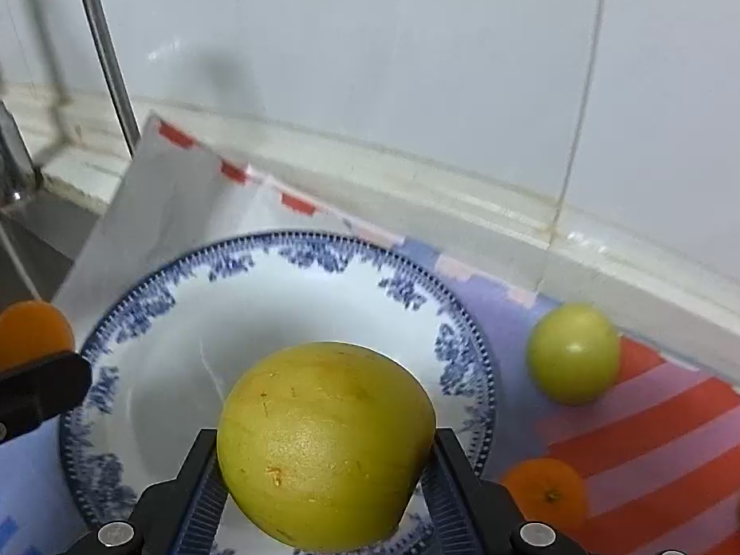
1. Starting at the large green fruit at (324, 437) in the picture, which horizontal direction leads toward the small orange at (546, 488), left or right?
right
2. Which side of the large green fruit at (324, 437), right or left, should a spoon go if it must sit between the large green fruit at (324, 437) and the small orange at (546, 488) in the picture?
right
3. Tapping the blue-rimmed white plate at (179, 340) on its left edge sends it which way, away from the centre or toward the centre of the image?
toward the centre
